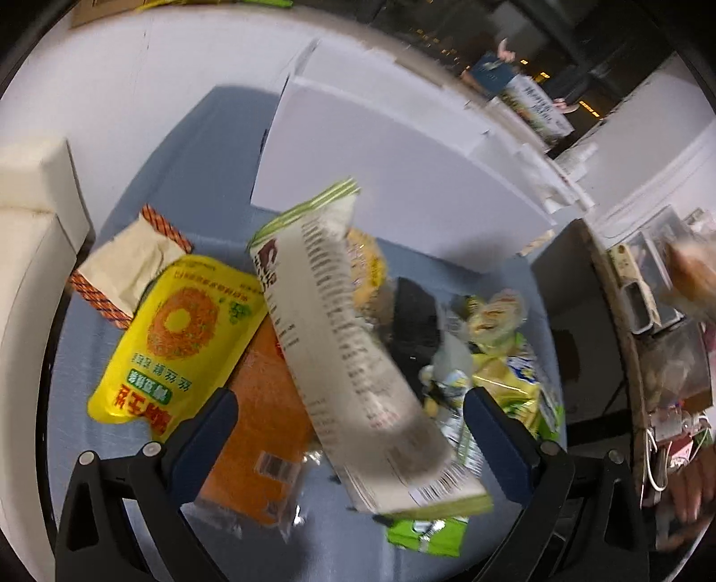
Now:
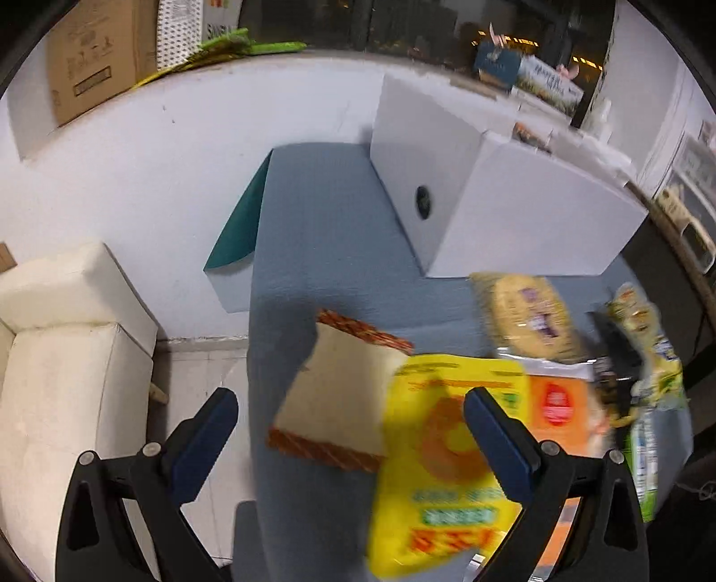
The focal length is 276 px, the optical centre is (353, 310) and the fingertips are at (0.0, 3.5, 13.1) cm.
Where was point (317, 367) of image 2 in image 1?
[119, 241]
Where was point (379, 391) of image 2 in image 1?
[151, 270]
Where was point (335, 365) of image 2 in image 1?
[132, 243]
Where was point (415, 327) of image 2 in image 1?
[211, 238]
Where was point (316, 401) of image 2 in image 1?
[108, 263]
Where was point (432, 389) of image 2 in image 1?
[184, 279]
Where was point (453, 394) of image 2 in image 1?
[194, 287]
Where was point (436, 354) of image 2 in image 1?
[205, 256]
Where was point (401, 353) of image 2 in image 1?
[181, 249]
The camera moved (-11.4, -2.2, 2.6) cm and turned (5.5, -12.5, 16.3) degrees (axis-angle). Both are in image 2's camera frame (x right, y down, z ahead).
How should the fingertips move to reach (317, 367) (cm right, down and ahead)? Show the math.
Same point in image 1: (119, 241)
Lens distortion: too large to triangulate
Depth by eye ≈ 15.2 cm
Right of the camera = (x − centre x) × depth ÷ focal length = (317 − 353) × 15.2 ÷ 276 = -2.0 cm
Down from the camera = (y − centre y) × depth ÷ focal length = (367 − 310) × 15.2 ÷ 276 = 3.1 cm
From the fingertips = (right, down, depth) − fingertips = (-2.0, 3.1, 15.2) − (0.0, 3.5, 13.1) = (-2.0, -0.4, 2.1) cm
Between the fingers? no
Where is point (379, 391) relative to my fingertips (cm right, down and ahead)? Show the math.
Same point in image 1: (151, 270)
Lens distortion: too large to triangulate
Depth by eye ≈ 14.4 cm
Right of the camera ≈ 1.4 cm
Down from the camera ≈ 4.4 cm
From the fingertips = (right, down, depth) − fingertips = (1.4, 4.4, 14.4) − (0.0, 3.5, 13.1) = (1.4, 0.9, 1.3) cm
Between the fingers? maybe
